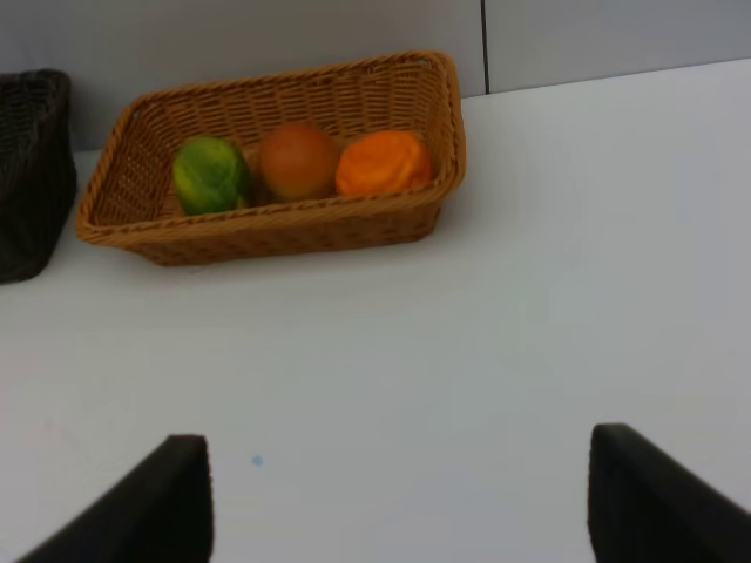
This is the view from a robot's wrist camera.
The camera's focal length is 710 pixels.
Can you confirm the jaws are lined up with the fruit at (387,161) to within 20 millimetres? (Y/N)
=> N
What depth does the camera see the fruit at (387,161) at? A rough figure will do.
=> Around 516 millimetres
